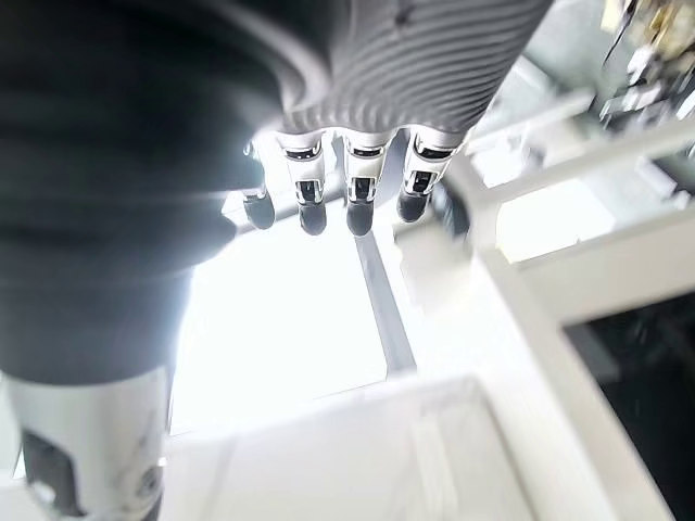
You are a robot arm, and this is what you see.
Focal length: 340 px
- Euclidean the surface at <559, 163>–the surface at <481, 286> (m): 0.347
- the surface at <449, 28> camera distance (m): 0.061
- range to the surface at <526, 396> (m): 0.393
